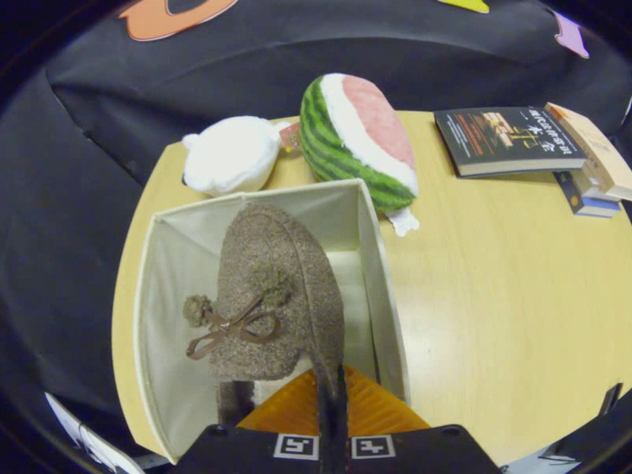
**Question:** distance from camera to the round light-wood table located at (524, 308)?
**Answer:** Around 9.8 in.

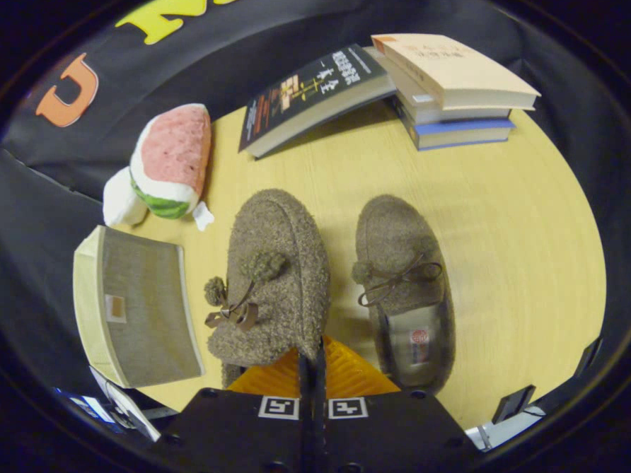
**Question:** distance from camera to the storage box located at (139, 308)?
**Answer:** Around 9.1 in.

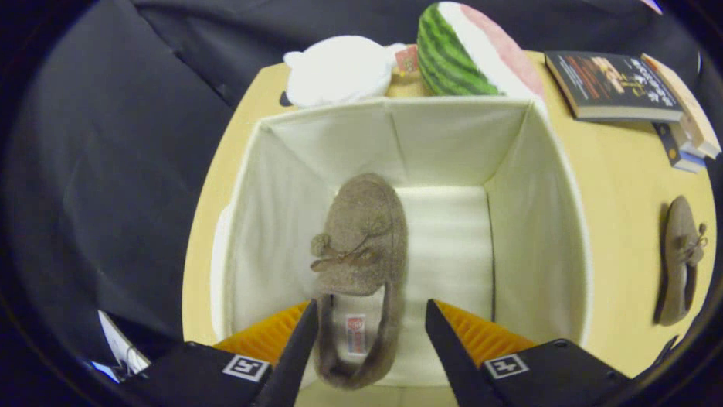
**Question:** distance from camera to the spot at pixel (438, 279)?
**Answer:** Around 9.6 in.

